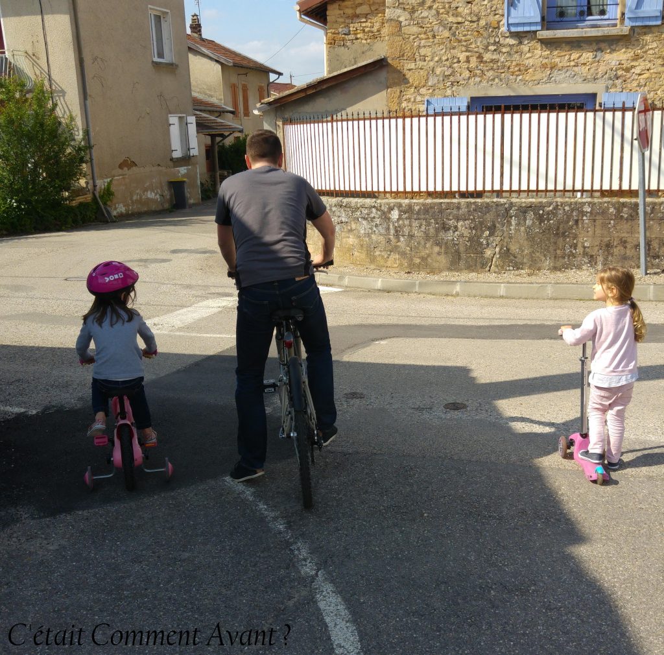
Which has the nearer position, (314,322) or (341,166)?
(314,322)

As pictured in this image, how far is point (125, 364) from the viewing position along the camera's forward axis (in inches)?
176

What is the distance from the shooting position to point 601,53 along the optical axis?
15.3m

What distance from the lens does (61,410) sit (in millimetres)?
5891

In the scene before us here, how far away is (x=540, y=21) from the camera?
1517cm

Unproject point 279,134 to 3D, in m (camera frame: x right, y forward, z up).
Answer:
(-1.23, 17.81, 4.55)

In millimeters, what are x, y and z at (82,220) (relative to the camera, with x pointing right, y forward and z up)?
(-7322, 22156, 3152)

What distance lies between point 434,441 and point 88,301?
6.99 metres

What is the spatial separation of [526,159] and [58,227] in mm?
14205

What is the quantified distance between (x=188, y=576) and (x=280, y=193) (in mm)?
2042

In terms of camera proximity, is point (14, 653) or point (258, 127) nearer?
point (14, 653)

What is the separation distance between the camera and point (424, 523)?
387 cm

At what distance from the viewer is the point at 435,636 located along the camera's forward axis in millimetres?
2943

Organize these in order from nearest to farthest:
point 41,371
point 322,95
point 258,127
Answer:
point 41,371
point 322,95
point 258,127

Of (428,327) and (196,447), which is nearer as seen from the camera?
(196,447)

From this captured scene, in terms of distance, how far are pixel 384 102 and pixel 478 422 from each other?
12416mm

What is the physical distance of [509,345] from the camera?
766 cm

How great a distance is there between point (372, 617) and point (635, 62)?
49.2 ft

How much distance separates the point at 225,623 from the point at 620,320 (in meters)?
2.69

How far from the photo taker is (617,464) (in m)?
4.44

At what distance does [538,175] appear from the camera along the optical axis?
37.9ft

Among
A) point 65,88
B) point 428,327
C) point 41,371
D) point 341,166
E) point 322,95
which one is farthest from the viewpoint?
point 65,88

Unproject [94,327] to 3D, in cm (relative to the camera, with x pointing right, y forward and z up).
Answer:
(-142, 452, 0)
